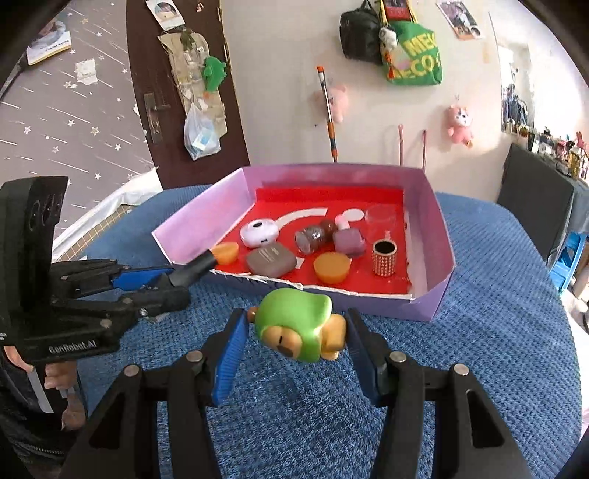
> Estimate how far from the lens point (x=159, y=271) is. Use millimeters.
173 mm
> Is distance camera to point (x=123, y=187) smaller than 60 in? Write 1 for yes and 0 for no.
1
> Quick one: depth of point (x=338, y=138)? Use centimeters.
125.4 cm
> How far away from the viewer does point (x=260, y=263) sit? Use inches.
9.5 in
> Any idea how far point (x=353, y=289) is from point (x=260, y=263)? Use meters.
0.101 m
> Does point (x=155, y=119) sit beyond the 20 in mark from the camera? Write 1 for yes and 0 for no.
1
